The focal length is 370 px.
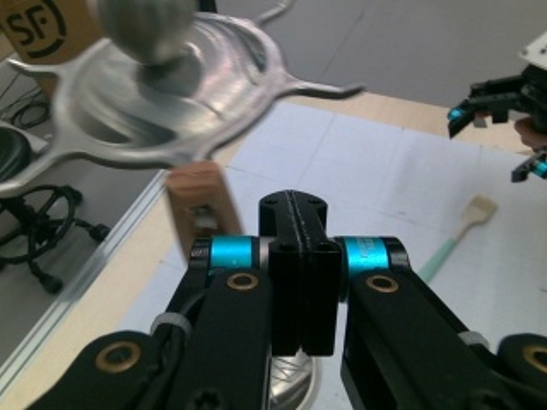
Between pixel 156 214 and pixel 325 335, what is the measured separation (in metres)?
0.552

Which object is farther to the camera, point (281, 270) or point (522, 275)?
point (522, 275)

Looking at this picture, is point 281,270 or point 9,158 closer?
point 281,270

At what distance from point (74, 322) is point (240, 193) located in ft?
0.998

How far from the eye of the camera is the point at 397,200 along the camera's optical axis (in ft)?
1.881

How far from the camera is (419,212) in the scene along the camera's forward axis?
55.7 cm

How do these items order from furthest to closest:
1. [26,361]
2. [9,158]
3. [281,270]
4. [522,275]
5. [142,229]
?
[26,361]
[9,158]
[142,229]
[522,275]
[281,270]

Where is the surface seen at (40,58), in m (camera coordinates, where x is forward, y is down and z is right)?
(1.562, -0.641, -1.024)

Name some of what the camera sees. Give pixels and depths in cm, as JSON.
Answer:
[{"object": "stand", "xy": [173, 94], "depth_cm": 13.2}]

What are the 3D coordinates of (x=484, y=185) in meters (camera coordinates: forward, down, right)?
(0.581, -0.030, 0.320)

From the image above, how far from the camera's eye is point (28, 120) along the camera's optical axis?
1764 millimetres

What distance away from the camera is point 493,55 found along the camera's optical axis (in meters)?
1.805

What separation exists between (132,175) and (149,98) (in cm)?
149.3

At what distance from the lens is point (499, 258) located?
0.506 metres

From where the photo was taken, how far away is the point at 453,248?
518 millimetres

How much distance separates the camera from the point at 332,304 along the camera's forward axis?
0.087 m

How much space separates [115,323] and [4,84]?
214.5 centimetres

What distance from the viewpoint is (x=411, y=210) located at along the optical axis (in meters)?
0.560
